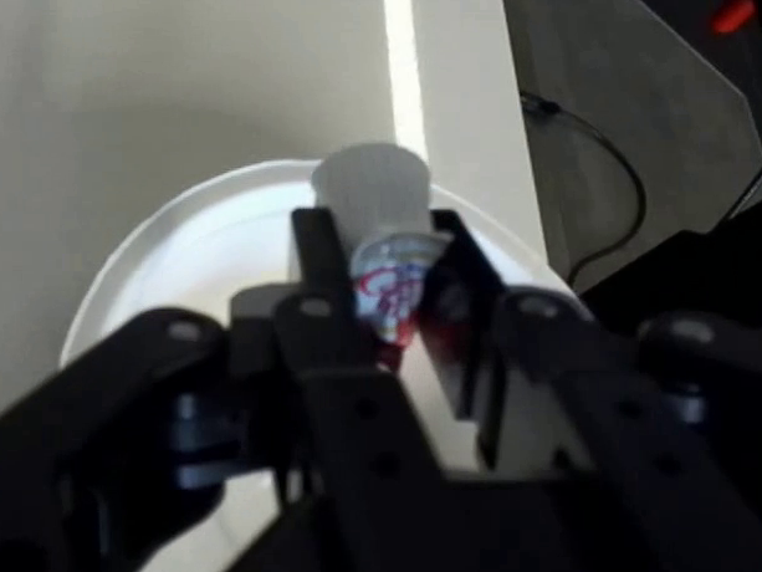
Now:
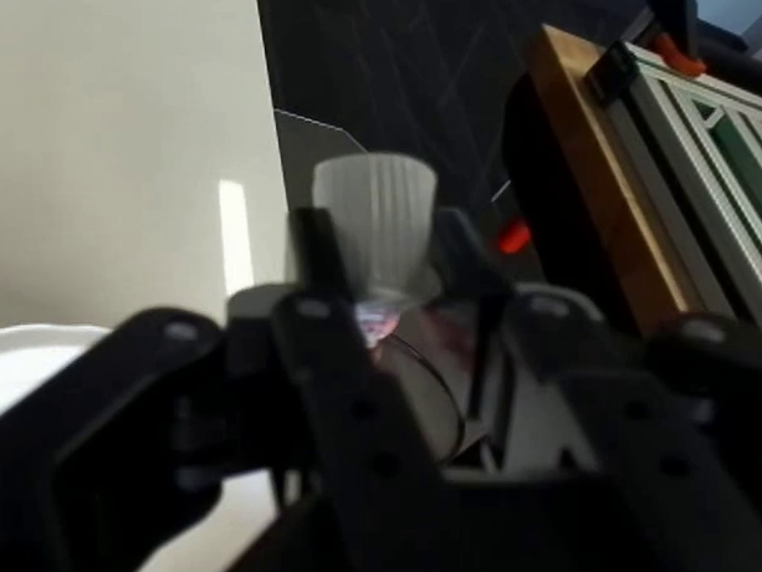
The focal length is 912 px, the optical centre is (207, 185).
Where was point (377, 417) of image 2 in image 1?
on the gripper
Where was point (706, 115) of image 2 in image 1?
out of view
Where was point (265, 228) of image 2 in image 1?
[482, 34]
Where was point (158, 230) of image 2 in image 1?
[373, 43]
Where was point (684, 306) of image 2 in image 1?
out of view
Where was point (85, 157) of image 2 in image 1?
out of view
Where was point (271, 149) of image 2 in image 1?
out of view
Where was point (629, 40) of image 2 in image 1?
out of view
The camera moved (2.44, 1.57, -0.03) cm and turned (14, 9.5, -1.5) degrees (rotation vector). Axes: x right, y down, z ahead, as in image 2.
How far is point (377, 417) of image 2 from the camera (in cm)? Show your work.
Match in image 1: it moves with the camera, so can't triangulate
Estimated depth ≈ 9.6 cm
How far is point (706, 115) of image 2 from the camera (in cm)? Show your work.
Match in image 1: out of view, so can't triangulate
Estimated depth ≈ 66.6 cm
